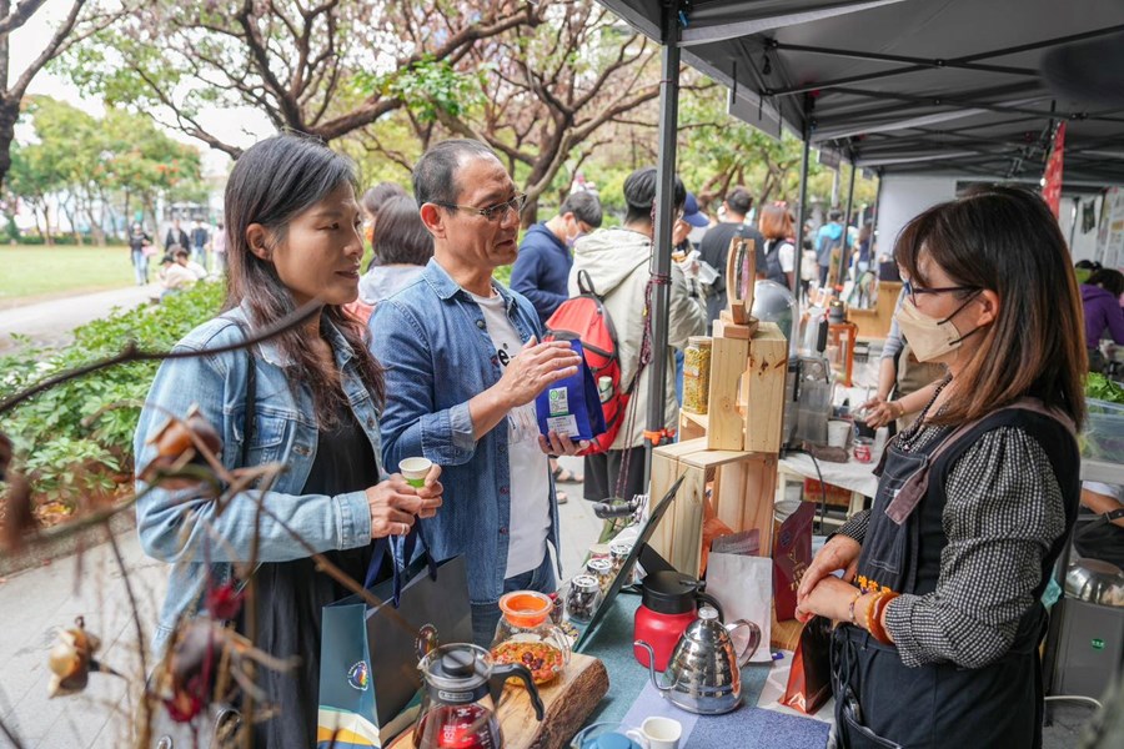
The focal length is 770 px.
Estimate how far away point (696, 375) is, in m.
2.596
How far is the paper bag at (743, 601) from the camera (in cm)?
199.4
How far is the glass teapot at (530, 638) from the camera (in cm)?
166.9
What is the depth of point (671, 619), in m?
1.854
